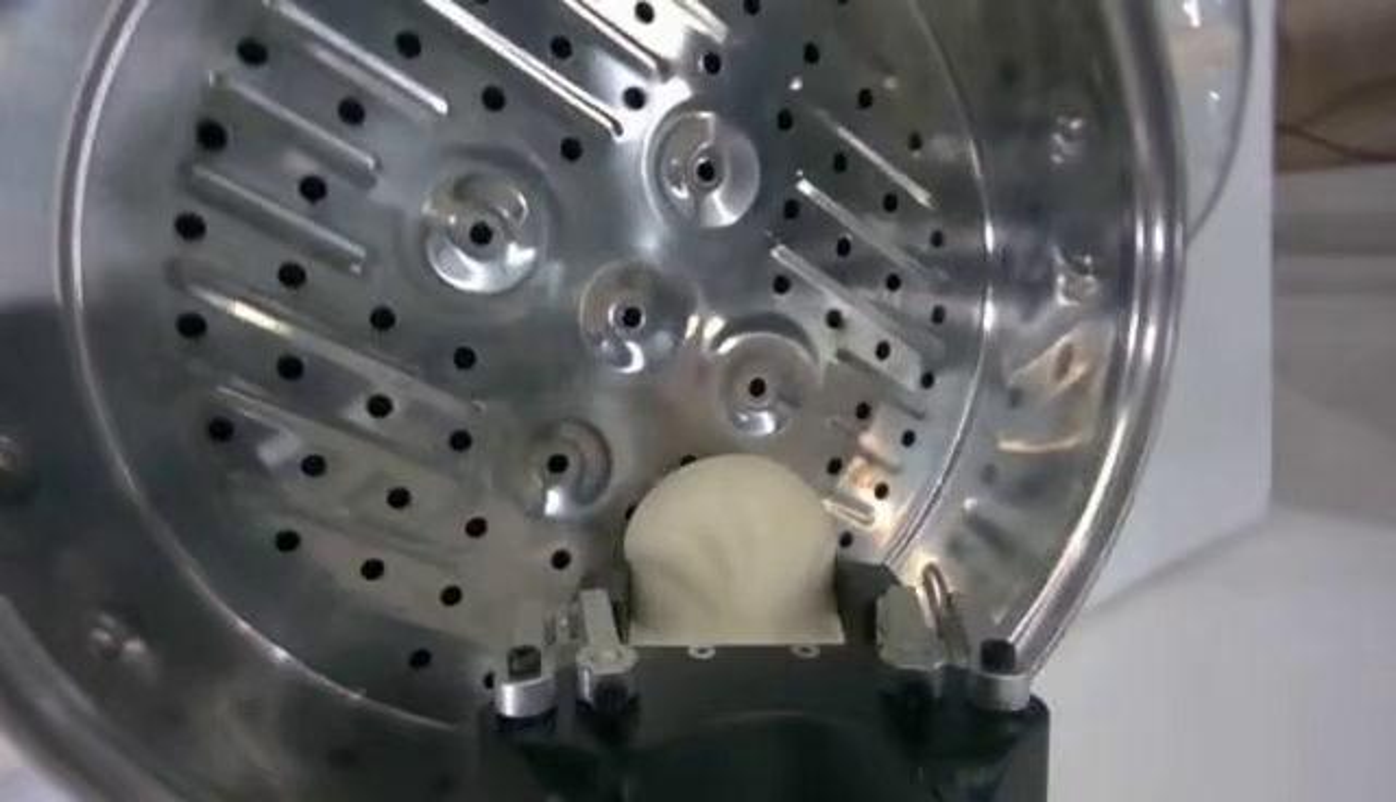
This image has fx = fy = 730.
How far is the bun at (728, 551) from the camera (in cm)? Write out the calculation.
Physical size ≈ 6.6 cm
Opposite edges: (627, 557), (836, 546)
Apparent size = √((836 - 627)² + (557 - 546)²) = 209 px
Distance from the camera = focal length × physical size / apparent size = 730 × 6.6 / 209 = 23.1 cm
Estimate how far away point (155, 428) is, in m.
0.180
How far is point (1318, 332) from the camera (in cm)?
98.4
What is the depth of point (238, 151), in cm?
17.8
